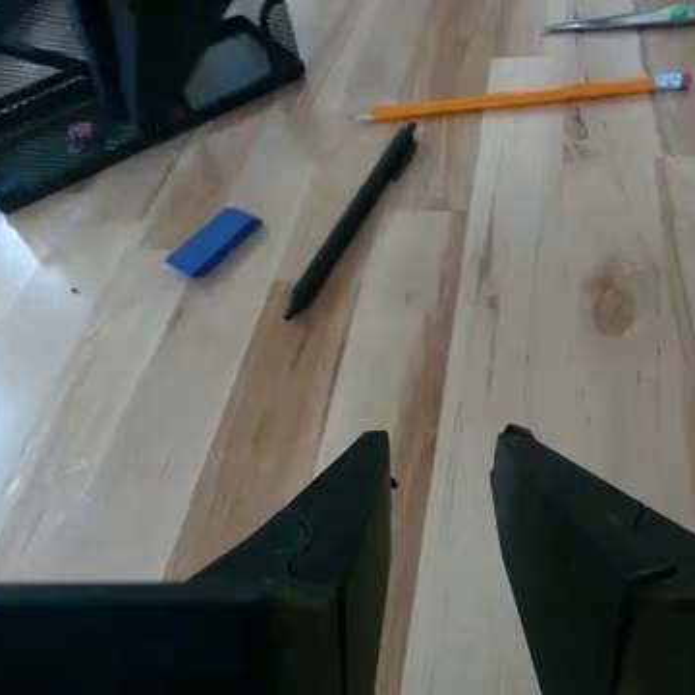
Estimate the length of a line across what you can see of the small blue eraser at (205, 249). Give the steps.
Actual span: about 4.4 cm
Endpoints: (181, 271), (246, 214)
Span in the image = sqrt((246 - 181)^2 + (271 - 214)^2) = 86 px
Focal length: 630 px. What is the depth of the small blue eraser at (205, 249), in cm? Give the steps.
Depth = focal length * actual span / span in the image = 630 * 4.4 / 86 = 32.2 cm
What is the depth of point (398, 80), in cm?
38.0
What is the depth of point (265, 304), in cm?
28.2
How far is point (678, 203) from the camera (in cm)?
28.4
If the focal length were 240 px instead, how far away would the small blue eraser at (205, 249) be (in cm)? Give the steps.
Depth = focal length * actual span / span in the image = 240 * 4.4 / 86 = 12.3 cm
